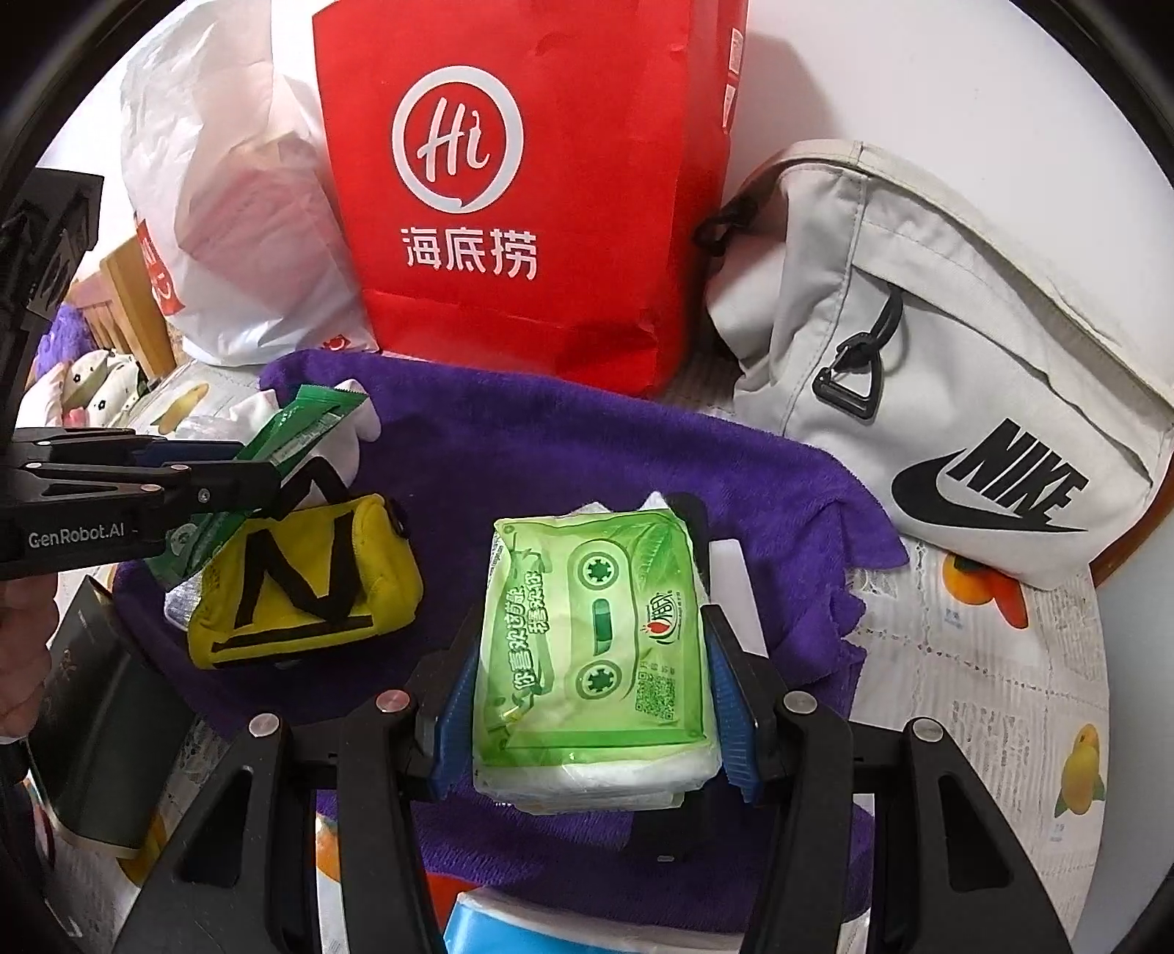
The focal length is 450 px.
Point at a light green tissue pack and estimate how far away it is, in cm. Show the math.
Position in the image: (593, 654)
Edges: (480, 645), (699, 630)
Apparent size = sqrt((699 - 480)^2 + (645 - 630)^2) = 220 px
Actual size ≈ 5.0 cm
Depth = focal length * actual size / apparent size = 450 * 5.0 / 220 = 10.2 cm
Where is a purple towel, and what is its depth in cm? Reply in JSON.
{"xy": [470, 448], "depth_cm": 23.7}
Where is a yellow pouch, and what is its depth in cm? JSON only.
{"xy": [315, 577], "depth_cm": 15.6}
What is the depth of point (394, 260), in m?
0.236
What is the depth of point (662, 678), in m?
0.092
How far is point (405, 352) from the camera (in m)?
0.299
